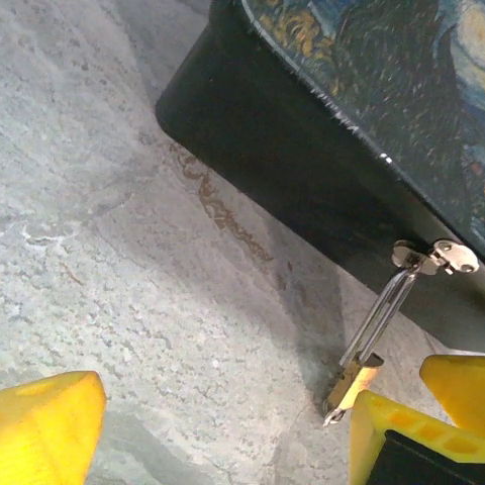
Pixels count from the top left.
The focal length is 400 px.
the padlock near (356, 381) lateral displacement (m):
right: 0.028
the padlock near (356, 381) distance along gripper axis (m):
0.076
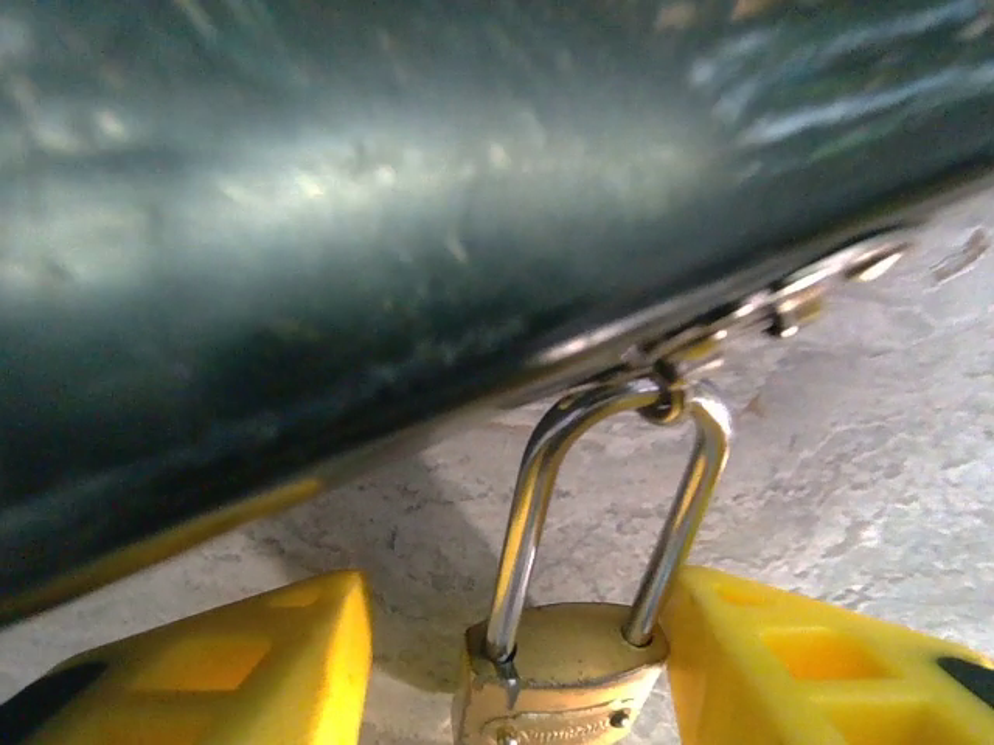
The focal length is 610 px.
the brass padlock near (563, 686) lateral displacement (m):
right: 0.007
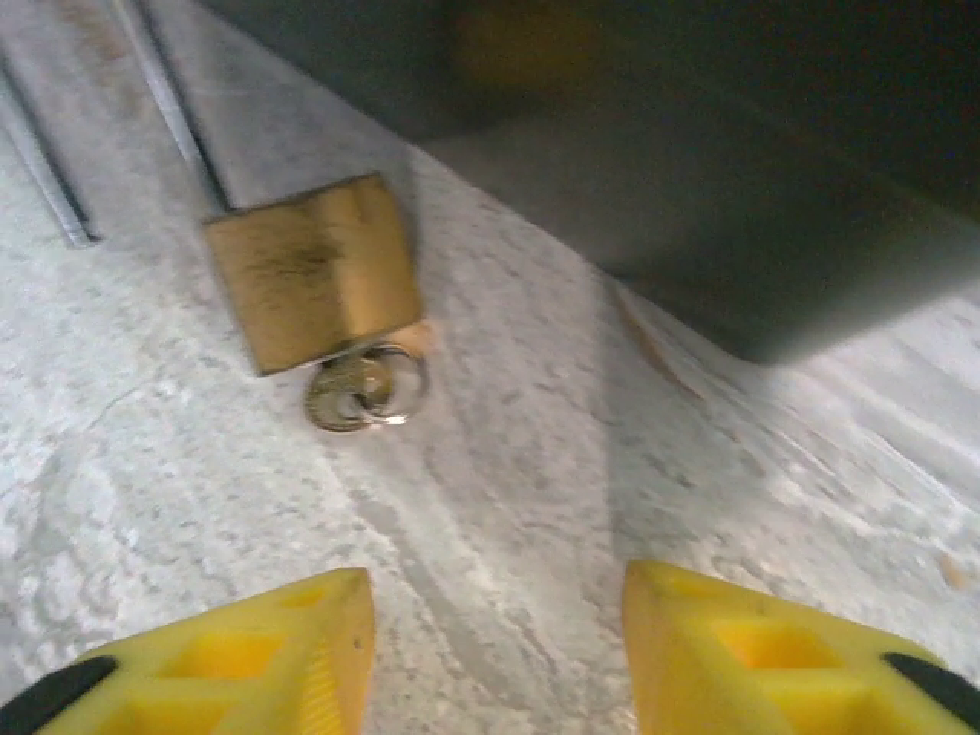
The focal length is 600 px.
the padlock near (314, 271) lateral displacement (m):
left: 0.029
